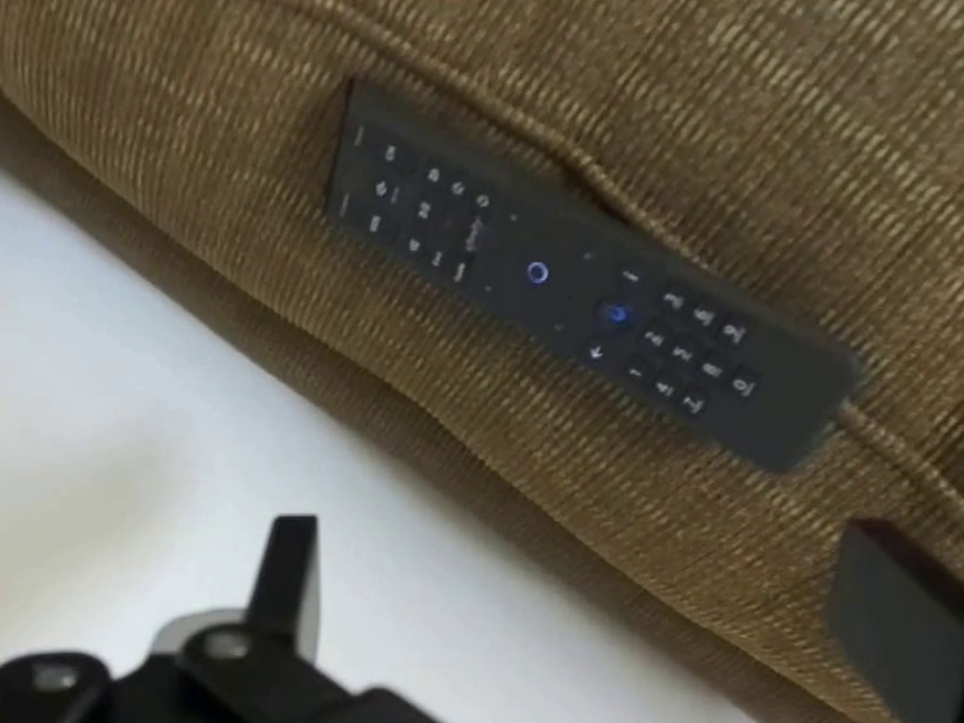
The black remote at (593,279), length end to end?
17.7 centimetres
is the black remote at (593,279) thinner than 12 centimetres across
Yes
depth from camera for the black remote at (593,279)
29.8 centimetres
